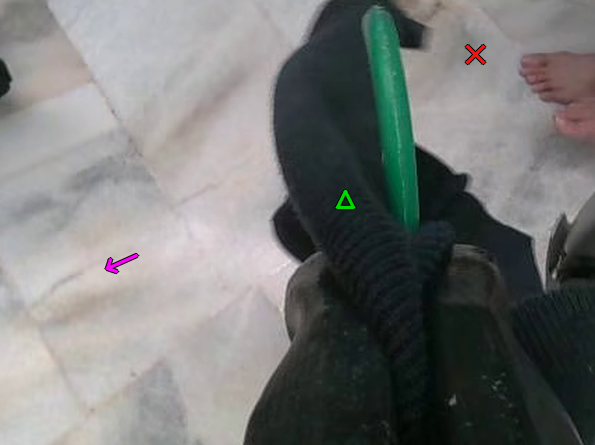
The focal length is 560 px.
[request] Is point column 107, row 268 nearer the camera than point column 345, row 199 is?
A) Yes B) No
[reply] B
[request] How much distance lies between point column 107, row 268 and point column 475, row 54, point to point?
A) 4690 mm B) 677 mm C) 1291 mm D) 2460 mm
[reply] B
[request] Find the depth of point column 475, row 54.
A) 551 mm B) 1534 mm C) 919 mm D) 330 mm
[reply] C
